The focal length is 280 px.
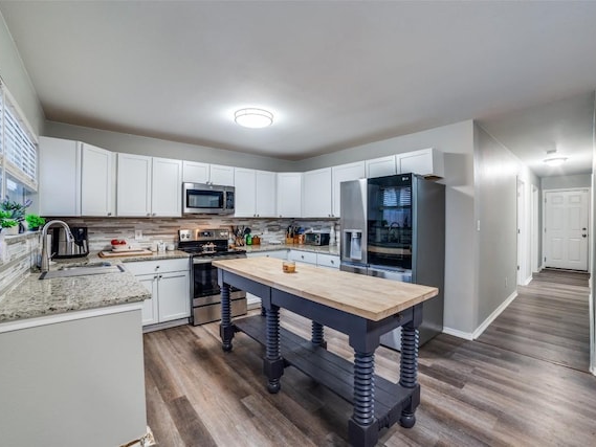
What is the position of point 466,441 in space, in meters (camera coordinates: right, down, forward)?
(1.02, 1.32, 1.69)

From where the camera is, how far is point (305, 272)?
235cm

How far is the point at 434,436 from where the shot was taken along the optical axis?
1738mm

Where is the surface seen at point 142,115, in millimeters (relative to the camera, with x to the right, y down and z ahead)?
(-1669, -1165, 3089)

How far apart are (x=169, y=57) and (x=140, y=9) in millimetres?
438

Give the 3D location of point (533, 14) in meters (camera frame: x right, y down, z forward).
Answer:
(1.30, -1.16, 1.53)

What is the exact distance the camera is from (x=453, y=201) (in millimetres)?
3290

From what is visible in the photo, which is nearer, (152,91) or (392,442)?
(392,442)

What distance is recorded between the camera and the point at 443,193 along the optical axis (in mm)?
3300

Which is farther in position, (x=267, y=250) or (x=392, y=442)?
(x=267, y=250)

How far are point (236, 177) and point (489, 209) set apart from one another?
357cm

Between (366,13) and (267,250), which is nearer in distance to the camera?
(366,13)

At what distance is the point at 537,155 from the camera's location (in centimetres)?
468

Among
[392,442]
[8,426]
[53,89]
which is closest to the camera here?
[8,426]

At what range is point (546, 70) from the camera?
211 centimetres

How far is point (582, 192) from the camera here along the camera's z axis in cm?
659

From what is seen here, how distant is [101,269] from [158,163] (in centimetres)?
177

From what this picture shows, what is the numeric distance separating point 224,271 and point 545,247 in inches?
332

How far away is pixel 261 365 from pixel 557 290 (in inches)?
229

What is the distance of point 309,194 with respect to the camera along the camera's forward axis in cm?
467

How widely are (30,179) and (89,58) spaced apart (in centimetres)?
125

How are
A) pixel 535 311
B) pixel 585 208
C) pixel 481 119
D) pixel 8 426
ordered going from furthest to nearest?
pixel 585 208 > pixel 535 311 > pixel 481 119 > pixel 8 426

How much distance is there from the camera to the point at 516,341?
311 centimetres
